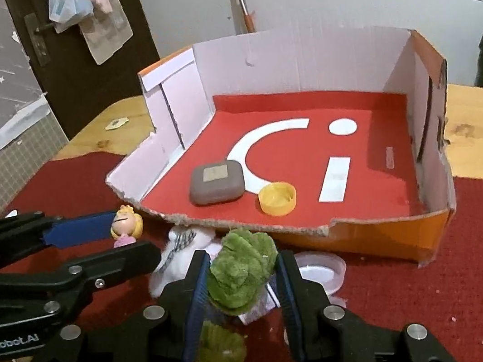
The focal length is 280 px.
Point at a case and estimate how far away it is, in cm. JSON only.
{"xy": [217, 182], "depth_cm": 23.7}
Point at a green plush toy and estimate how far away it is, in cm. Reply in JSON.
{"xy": [241, 275], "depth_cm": 10.2}
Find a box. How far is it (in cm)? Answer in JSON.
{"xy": [432, 126], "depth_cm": 18.6}
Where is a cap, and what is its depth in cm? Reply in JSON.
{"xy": [277, 198], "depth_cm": 22.7}
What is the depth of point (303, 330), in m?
0.073
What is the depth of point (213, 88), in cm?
36.4
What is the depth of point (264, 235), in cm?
11.7
